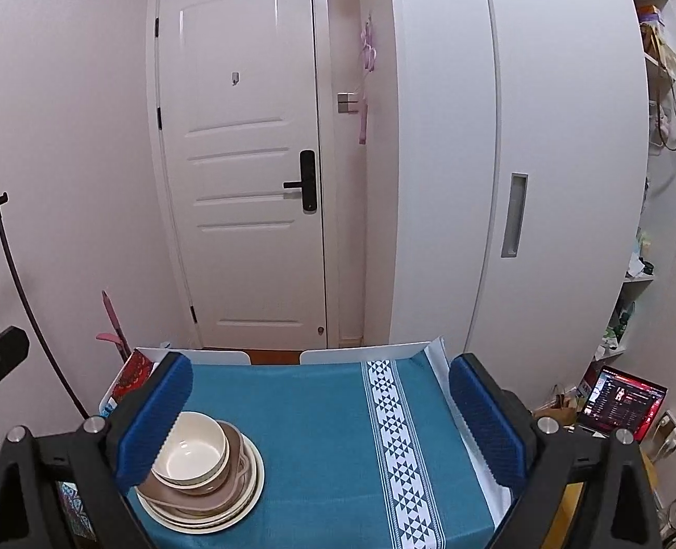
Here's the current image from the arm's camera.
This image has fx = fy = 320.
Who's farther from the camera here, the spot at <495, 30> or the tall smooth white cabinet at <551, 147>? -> the tall smooth white cabinet at <551, 147>
